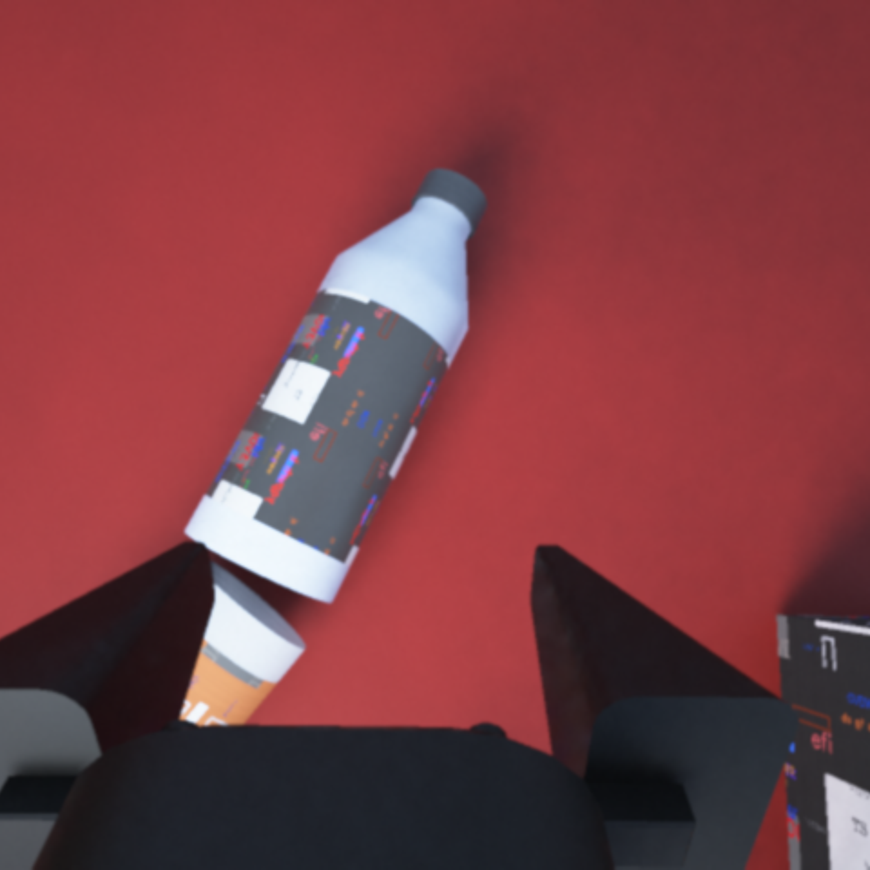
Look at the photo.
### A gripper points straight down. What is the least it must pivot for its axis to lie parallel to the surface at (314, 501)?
74°

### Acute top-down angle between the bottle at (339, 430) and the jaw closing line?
65°

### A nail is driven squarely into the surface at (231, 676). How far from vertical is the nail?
29°

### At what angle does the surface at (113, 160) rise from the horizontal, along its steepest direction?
0°

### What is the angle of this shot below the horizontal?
77°

